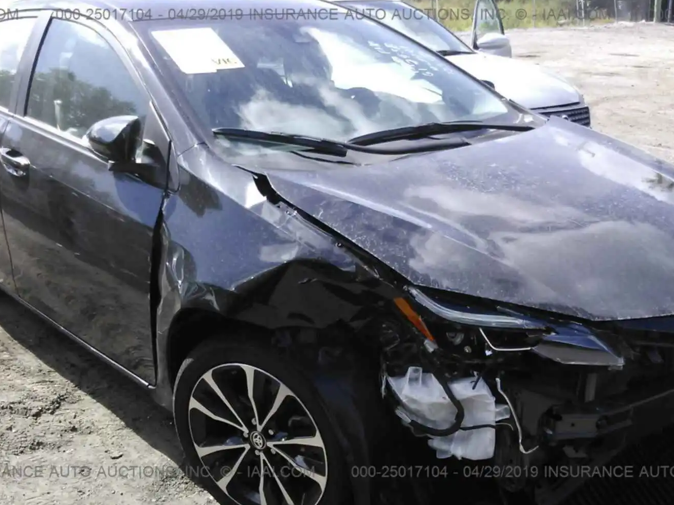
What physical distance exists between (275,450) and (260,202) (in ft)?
2.76

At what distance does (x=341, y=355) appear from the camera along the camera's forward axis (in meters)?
2.57

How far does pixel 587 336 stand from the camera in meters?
2.26

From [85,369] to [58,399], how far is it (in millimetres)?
311

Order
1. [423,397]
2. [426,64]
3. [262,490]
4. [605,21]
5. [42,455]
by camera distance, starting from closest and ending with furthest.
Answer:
[423,397], [262,490], [42,455], [426,64], [605,21]

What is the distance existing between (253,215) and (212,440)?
2.88ft

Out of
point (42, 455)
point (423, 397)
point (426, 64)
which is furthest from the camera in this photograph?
point (426, 64)

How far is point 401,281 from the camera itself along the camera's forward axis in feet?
7.84

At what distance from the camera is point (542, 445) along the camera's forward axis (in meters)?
2.32

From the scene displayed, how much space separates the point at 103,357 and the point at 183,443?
0.62 m

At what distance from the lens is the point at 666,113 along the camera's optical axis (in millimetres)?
10804

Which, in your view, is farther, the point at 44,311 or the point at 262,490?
the point at 44,311

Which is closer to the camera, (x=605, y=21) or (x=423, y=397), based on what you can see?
(x=423, y=397)

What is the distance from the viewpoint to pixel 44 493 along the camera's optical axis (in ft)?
10.4

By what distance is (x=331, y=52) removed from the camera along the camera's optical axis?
3.70m

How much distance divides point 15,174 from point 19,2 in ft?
3.67

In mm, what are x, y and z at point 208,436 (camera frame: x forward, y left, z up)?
(2966, 471, -675)

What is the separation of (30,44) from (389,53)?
67.1 inches

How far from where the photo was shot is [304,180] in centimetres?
273

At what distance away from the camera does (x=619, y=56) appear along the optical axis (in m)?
18.6

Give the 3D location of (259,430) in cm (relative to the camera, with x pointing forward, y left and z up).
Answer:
(277, 27, -61)

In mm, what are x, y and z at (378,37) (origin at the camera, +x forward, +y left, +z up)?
(4079, -204, 1065)

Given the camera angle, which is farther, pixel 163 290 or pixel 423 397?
pixel 163 290
